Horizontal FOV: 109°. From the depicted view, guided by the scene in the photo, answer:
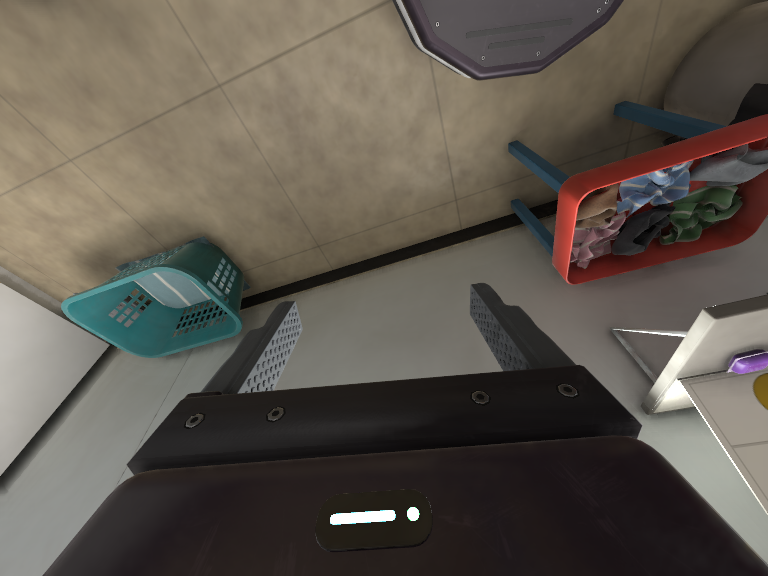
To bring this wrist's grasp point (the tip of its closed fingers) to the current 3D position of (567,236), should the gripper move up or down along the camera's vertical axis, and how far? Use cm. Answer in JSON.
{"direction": "up", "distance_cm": 13.4}

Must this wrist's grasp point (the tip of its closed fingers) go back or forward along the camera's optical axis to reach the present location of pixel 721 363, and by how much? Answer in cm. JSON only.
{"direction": "forward", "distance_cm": 25.8}

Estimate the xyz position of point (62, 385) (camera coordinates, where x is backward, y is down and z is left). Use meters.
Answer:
(-1.239, 0.437, 1.441)

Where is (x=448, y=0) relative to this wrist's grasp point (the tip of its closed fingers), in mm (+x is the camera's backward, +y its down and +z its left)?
(-363, -559, -123)

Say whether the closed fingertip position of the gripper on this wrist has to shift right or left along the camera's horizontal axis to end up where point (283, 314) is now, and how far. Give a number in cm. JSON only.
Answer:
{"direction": "left", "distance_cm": 5.3}

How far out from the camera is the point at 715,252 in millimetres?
735

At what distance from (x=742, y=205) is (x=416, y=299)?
842 millimetres

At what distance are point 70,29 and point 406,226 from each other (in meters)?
1.083

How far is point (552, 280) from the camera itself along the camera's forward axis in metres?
0.846

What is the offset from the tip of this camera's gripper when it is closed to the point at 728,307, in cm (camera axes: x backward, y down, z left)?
(-18.8, 1.3, -43.9)

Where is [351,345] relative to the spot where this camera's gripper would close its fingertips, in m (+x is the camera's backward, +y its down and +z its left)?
(-0.773, 0.183, 0.110)

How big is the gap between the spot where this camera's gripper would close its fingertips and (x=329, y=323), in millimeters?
918

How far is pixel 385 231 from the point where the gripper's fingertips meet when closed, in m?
1.023

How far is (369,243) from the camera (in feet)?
3.913

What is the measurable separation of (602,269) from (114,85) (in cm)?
146.6

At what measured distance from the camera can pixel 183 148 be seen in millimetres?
914

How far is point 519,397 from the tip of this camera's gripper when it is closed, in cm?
10.4

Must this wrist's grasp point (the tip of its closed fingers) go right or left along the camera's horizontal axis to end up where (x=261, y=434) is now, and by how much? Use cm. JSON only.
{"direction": "left", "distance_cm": 2.8}

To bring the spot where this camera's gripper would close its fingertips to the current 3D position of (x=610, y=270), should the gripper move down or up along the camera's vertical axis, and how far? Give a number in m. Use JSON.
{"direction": "up", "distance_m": 0.058}

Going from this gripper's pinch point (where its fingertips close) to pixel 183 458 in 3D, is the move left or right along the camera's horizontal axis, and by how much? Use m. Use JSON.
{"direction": "left", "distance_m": 0.043}
